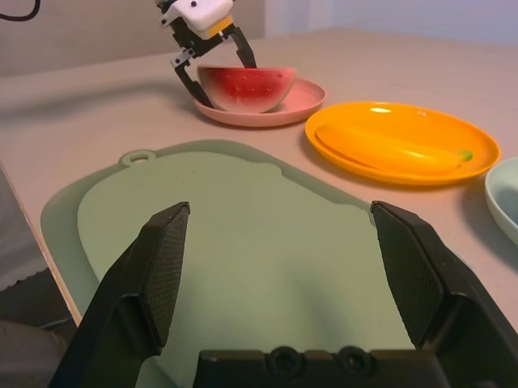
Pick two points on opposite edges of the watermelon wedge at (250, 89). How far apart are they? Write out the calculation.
Actual size ≈ 11.2 cm
Edge pixels: (204, 89), (290, 90)
Apparent size = √((290 - 204)² + (90 - 89)²) = 86 px
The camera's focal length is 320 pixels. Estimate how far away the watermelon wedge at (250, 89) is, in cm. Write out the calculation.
Depth = focal length · actual size / apparent size = 320 · 11.2 / 86 = 41.7 cm
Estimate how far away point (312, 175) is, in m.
0.308
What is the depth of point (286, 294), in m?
0.194
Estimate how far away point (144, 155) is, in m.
0.338
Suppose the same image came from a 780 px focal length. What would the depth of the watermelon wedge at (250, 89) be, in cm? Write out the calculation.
Depth = focal length · actual size / apparent size = 780 · 11.2 / 86 = 101.6 cm
